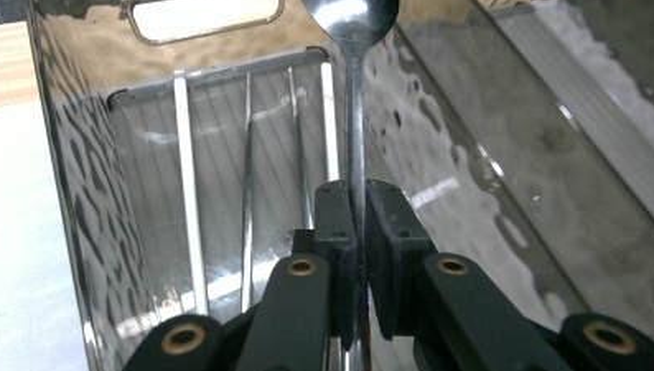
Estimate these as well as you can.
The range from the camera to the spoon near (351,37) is 9 cm.
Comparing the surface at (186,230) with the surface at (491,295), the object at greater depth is the surface at (186,230).
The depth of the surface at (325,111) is 23 cm.
